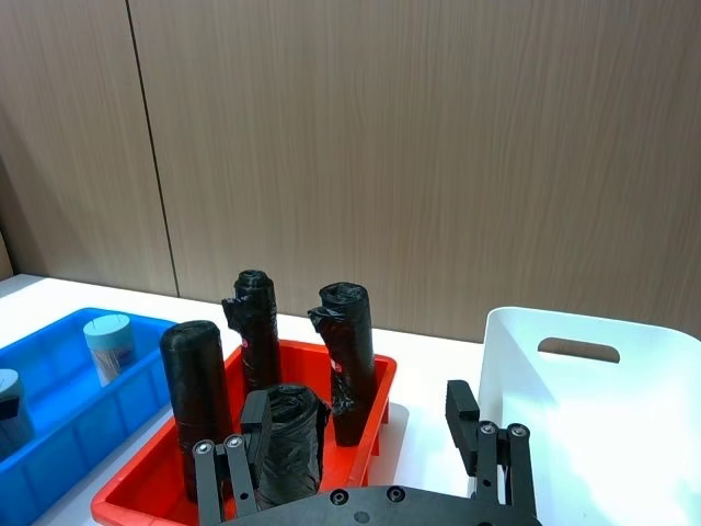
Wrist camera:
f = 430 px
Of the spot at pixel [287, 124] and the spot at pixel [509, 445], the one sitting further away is the spot at pixel [287, 124].
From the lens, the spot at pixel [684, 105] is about 44.5 cm away.
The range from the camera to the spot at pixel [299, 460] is 24.5 cm.
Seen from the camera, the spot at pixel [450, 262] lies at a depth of 58.6 cm.
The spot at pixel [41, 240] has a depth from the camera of 81.3 cm.
